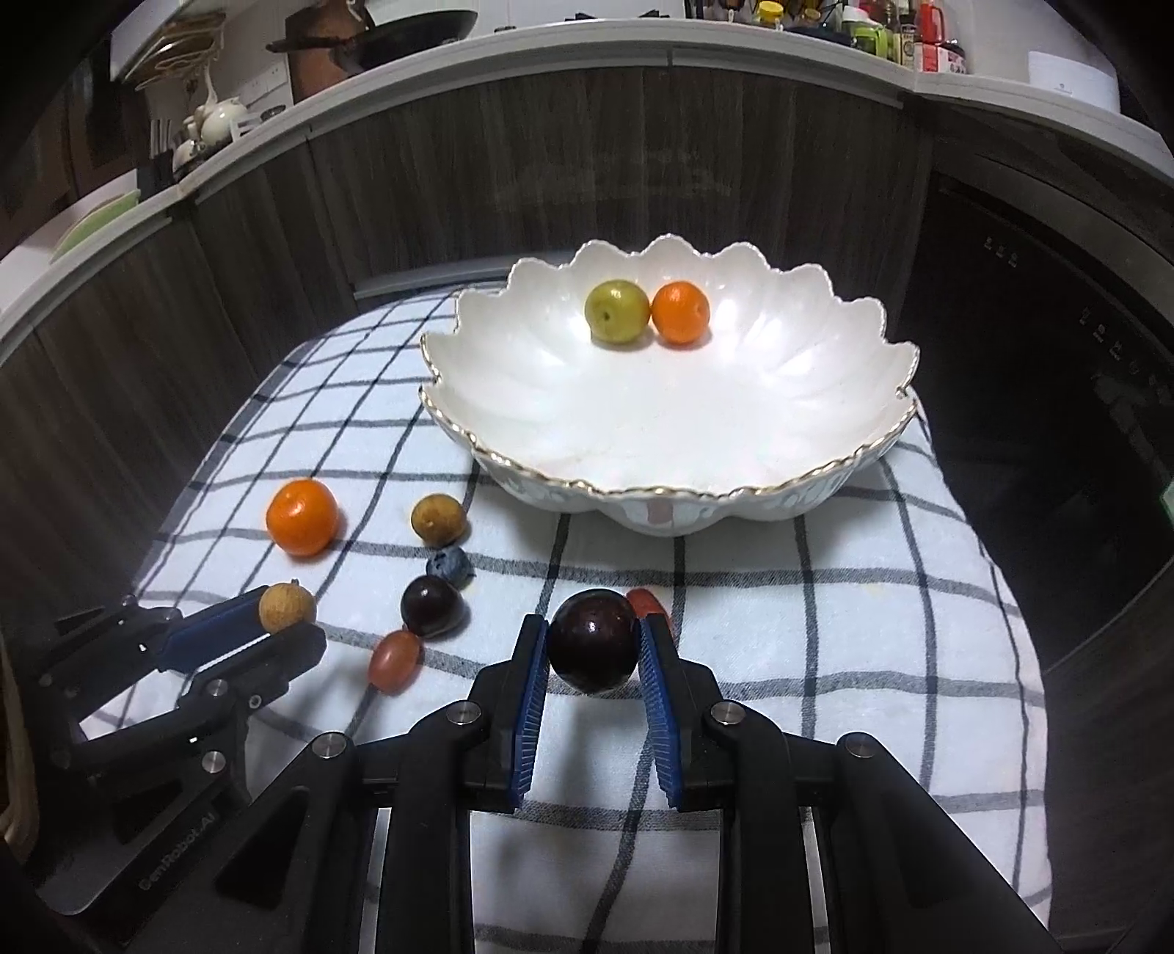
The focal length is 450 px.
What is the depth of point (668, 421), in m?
0.26
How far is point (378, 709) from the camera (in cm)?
16.4
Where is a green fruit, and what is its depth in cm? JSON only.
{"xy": [617, 310], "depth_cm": 29.4}
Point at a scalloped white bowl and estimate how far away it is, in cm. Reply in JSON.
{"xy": [756, 422], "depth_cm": 25.5}
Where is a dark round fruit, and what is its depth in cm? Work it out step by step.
Position in the image: (593, 641)
Endpoints: (593, 589), (593, 692)
Size in pixels = 692 − 589 = 103 px
True size ≈ 2.7 cm
Depth = focal length × true size ÷ size in pixels = 450 × 2.7 ÷ 103 = 11.8 cm
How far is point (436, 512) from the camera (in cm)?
20.9
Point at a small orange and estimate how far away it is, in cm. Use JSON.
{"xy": [303, 511], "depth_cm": 20.6}
